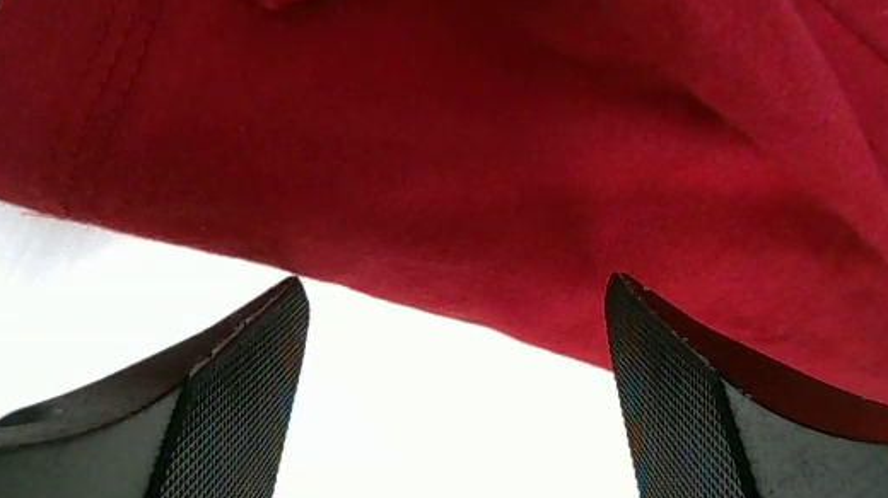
Say whether the red cloth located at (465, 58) is less than 2.6 centimeters from the pincer tips.
no
